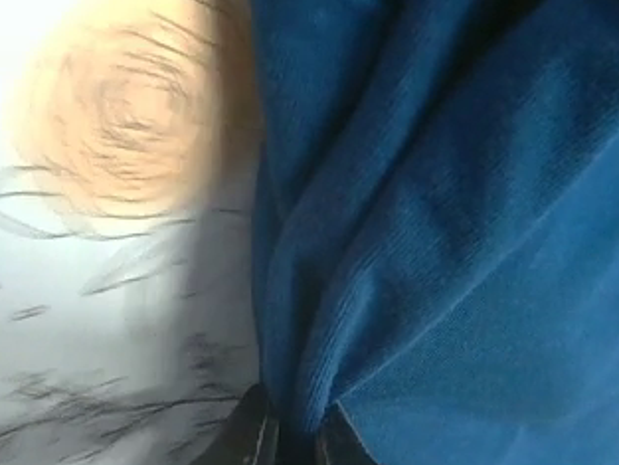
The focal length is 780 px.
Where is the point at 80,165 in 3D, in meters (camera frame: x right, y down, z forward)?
(-0.032, -0.009, 0.110)

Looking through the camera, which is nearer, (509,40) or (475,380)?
(509,40)

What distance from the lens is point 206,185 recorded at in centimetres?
12.5

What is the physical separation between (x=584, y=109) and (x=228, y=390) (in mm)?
83

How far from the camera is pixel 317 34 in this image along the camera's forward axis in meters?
0.117

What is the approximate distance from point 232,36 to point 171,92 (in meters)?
0.012

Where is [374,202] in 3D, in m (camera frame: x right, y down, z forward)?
(0.010, -0.005, 0.125)

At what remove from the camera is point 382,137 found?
12.2 cm

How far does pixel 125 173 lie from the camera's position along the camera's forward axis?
11.5cm

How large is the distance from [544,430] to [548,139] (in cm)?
10.9

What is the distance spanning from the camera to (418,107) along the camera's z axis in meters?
0.123

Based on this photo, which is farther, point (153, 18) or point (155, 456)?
point (155, 456)

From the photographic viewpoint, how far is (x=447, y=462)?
179 millimetres

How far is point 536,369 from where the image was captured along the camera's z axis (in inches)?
7.07

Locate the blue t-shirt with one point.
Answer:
(552, 224)

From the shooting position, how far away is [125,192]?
0.117 meters

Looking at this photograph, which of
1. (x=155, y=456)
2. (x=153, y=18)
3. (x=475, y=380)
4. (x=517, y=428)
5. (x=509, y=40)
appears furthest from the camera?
(x=517, y=428)

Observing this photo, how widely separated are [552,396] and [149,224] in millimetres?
117
